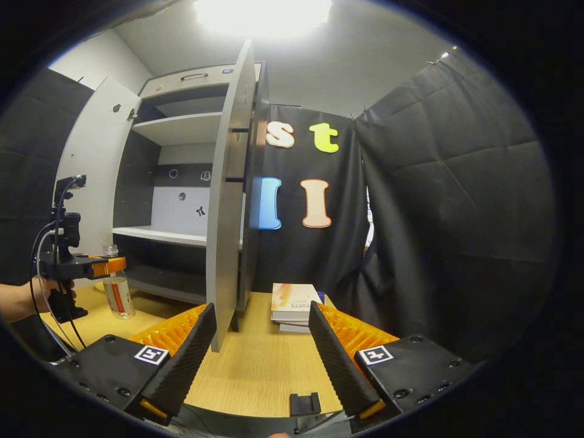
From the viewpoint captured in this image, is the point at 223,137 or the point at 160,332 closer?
the point at 160,332

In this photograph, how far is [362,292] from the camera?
0.95m

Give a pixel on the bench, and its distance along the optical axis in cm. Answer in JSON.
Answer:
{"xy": [249, 364], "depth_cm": 35.2}

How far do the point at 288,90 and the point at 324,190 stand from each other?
92.7cm

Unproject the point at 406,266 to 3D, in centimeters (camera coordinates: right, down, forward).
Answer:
(51.7, 22.7, 73.3)

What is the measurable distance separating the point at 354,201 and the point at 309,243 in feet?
1.28

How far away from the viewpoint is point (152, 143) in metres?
0.62

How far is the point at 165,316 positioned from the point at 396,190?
3.759 feet

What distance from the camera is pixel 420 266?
2.167ft

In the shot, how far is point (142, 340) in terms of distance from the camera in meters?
0.06

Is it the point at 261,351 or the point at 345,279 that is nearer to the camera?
the point at 261,351

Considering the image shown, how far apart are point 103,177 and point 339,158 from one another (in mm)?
1180

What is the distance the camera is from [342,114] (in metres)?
1.20

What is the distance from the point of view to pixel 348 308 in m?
1.01

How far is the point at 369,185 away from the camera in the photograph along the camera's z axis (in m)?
1.06

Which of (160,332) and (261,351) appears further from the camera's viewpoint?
(261,351)

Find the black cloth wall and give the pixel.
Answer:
(451, 213)

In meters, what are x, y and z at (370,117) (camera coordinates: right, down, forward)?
(0.526, -0.718, 1.007)

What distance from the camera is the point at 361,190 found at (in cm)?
109.0
